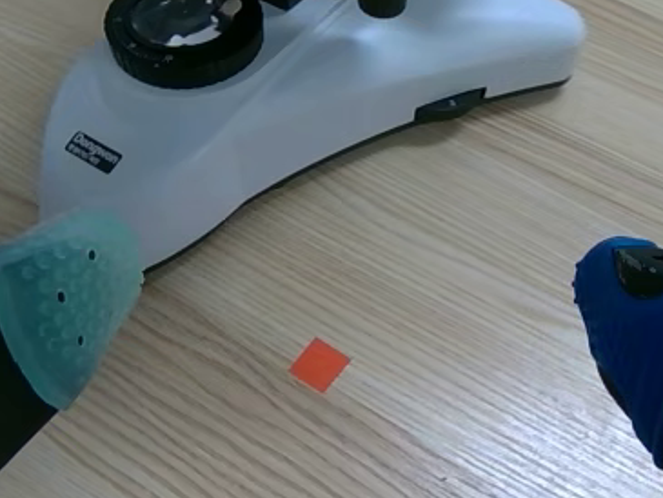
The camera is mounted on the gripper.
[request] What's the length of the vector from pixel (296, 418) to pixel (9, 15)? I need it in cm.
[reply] Just about 30.2 centimetres.
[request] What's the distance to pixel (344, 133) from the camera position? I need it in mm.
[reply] Roughly 349 millimetres from the viewpoint.
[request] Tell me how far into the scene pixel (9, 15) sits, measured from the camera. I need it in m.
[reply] The camera is 0.434 metres from pixel (9, 15).
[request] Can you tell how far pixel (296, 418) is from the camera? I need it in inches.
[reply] The camera is 11.7 inches from pixel (296, 418).
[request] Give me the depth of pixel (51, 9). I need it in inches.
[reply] Depth: 17.2 inches.
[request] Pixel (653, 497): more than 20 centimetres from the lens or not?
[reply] Yes
